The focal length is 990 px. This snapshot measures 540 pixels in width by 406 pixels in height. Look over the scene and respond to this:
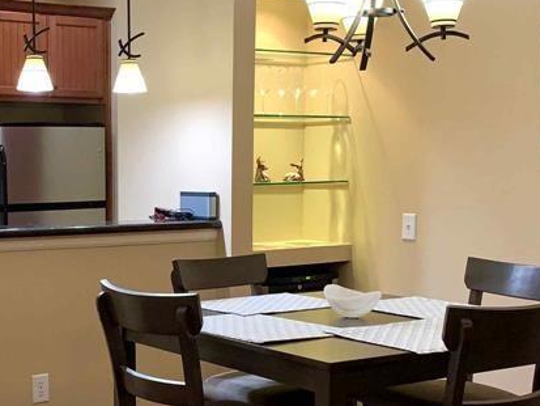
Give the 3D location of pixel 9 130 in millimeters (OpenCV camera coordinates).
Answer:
(-1587, -450, 5948)

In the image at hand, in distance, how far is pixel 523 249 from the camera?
4.24 meters

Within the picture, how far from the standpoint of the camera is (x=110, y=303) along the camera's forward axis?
2.59 metres

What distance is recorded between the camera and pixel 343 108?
16.5 feet

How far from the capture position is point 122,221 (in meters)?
5.51

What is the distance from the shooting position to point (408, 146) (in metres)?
4.69

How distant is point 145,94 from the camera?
524 cm

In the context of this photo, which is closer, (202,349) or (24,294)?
(202,349)

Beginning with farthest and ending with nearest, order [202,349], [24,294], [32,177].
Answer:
1. [32,177]
2. [24,294]
3. [202,349]

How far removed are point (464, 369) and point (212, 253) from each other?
2.36 meters

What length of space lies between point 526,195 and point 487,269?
2.84ft

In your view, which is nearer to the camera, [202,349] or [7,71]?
[202,349]

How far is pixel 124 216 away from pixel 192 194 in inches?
31.7

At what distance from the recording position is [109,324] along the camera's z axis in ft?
8.58

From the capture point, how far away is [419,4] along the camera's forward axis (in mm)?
4650

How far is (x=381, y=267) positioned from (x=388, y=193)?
0.36 m

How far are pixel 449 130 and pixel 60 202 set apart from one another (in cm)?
265

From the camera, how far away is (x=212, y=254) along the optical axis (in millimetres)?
4567

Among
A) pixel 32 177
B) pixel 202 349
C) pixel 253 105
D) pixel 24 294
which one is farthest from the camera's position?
pixel 32 177

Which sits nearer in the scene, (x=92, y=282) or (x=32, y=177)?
(x=92, y=282)

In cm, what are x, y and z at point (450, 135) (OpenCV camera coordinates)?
(77, -29, 451)

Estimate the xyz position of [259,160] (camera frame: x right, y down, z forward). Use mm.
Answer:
(-59, -209, 5017)

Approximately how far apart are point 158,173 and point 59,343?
134cm
